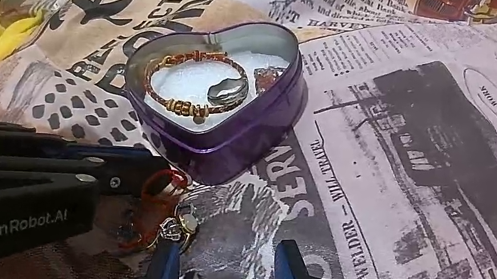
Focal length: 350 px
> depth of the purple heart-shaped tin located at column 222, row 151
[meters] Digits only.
0.157
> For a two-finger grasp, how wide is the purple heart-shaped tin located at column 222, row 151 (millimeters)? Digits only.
89
